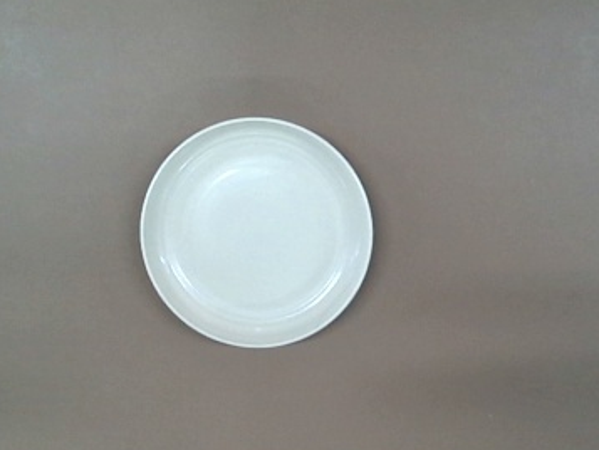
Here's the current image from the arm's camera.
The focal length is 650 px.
Please check if the beige plate's width goes beyond 100 mm. Format: JSON
Answer: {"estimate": true}
